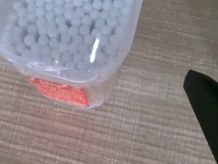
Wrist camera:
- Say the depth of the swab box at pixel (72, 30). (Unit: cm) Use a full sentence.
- The camera depth at the swab box at pixel (72, 30) is 10.8 cm.
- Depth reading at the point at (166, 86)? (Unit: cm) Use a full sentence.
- Judging by eye, the point at (166, 86) is 18.2 cm from the camera.
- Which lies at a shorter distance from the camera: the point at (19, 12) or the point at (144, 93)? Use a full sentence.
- Of the two, the point at (19, 12) and the point at (144, 93), the one nearest the camera is the point at (19, 12).
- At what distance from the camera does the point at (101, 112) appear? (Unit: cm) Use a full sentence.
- In this image, the depth of the point at (101, 112) is roughly 17.3 cm.
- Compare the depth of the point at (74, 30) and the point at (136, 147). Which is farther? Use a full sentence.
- Between the point at (74, 30) and the point at (136, 147), the object deeper in the scene is the point at (136, 147).
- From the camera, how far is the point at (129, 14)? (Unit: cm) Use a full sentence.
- The photo places the point at (129, 14) at a depth of 11.2 cm.
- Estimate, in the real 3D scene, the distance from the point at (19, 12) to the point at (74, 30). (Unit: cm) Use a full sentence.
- Going straight from the point at (19, 12) to the point at (74, 30) covers 2.5 cm.
